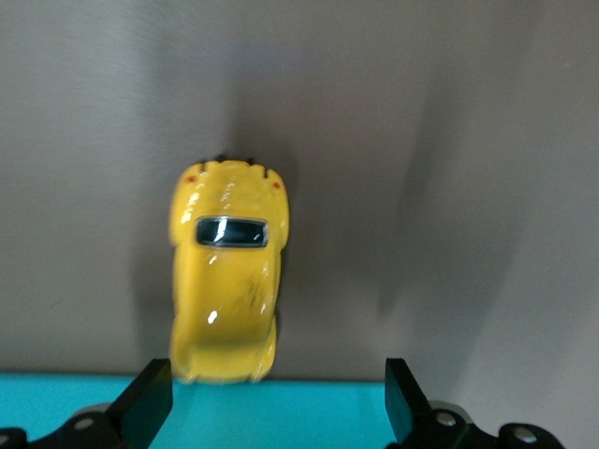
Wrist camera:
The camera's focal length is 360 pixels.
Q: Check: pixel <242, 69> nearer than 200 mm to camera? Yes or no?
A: yes
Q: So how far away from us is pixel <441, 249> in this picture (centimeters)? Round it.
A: 19
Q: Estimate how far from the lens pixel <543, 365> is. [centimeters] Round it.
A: 23
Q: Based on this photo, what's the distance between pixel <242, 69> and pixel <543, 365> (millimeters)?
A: 249
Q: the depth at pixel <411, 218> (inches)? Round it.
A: 7
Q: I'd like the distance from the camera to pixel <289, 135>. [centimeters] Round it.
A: 15
